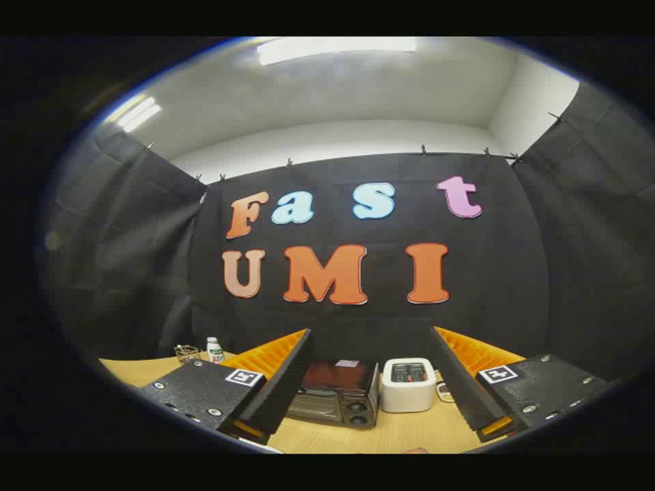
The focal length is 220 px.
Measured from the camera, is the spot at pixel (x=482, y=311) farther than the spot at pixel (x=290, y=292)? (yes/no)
No
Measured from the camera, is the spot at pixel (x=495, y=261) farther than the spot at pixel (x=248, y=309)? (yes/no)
No
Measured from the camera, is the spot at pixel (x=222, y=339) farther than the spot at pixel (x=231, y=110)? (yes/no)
No
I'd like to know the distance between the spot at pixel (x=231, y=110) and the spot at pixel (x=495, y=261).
114.8 inches
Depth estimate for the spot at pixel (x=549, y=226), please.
24.7 inches
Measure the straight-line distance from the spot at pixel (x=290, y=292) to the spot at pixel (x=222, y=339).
20.9 inches
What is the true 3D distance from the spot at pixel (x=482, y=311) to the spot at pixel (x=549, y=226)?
22.4 inches
